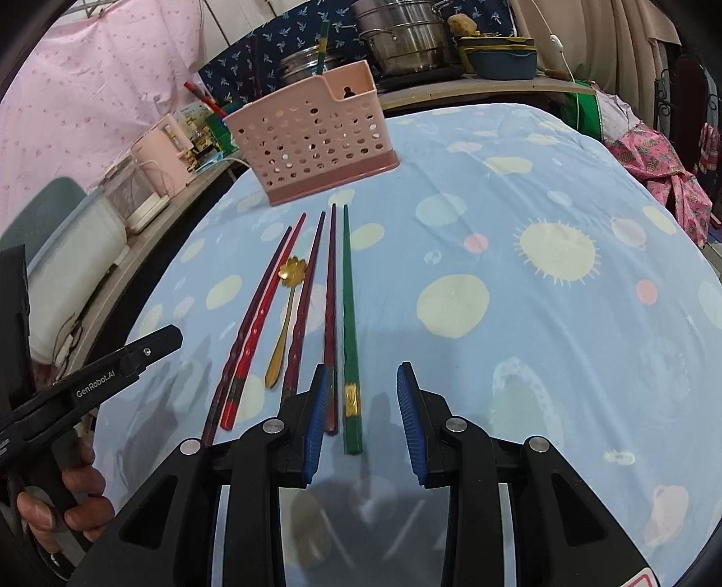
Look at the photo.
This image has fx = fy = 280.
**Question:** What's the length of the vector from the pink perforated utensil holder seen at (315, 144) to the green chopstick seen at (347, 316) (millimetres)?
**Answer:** 226 millimetres

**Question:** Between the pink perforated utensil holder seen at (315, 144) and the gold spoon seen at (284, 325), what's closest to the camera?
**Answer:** The gold spoon

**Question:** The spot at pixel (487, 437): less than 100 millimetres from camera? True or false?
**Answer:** True

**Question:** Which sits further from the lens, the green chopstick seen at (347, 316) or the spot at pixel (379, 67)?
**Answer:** The spot at pixel (379, 67)

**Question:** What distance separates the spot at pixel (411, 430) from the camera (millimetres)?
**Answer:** 84 millimetres

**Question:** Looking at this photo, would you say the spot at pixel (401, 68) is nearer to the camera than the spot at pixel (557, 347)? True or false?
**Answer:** False

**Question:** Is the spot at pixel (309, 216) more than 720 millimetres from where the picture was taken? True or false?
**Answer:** False

